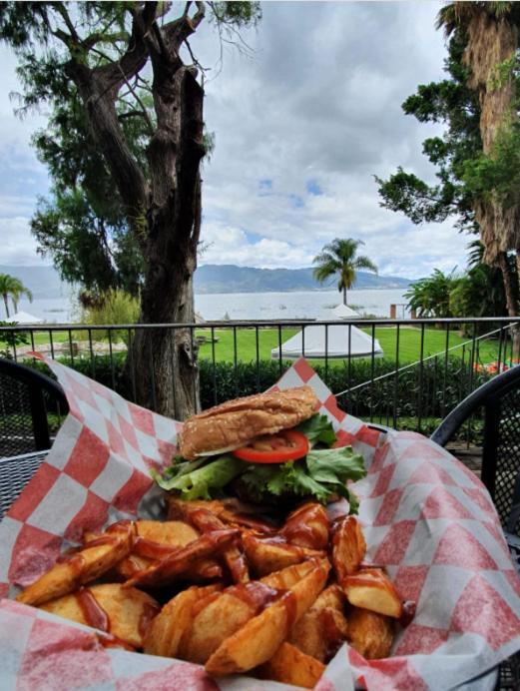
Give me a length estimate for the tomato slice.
approximately 58 mm

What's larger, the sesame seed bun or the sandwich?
the sandwich

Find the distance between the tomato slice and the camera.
approximately 394 mm

